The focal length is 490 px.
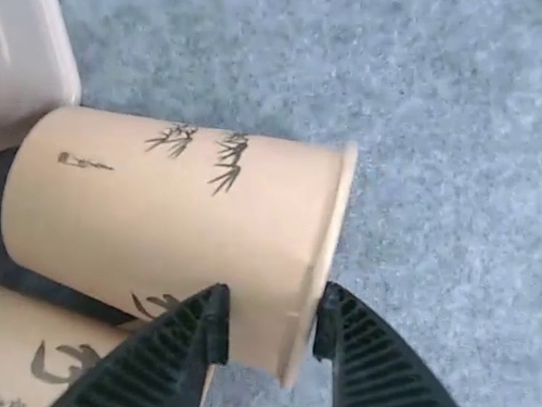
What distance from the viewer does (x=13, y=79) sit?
0.452 feet

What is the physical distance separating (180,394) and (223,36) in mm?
125

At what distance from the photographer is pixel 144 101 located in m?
0.175

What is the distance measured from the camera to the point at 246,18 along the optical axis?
0.172m

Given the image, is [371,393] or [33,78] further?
[33,78]

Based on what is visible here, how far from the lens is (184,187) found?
120mm

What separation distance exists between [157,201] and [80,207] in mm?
21

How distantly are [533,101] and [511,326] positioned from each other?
0.082 meters

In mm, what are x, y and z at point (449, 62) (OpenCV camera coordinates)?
(62, -49, 174)

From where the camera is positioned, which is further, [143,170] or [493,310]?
[493,310]

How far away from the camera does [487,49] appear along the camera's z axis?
17.3 centimetres

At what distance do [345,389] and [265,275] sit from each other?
0.112ft

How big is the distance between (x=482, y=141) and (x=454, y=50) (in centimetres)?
3.4

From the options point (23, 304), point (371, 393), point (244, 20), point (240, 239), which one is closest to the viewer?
point (371, 393)

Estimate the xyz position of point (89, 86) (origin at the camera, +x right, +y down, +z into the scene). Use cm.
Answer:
(-6.5, -4.2, 17.5)

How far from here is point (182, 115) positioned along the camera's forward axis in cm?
17.6

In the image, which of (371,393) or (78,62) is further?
(78,62)

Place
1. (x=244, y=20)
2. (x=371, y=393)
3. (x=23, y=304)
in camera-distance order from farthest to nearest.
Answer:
1. (x=244, y=20)
2. (x=23, y=304)
3. (x=371, y=393)

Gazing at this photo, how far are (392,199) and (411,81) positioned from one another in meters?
0.042

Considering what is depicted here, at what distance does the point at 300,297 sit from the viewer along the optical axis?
114mm

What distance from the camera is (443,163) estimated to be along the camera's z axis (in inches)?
6.98

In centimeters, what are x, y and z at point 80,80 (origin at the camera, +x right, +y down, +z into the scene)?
(-6.8, -4.4, 17.5)

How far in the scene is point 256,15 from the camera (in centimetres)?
17.2
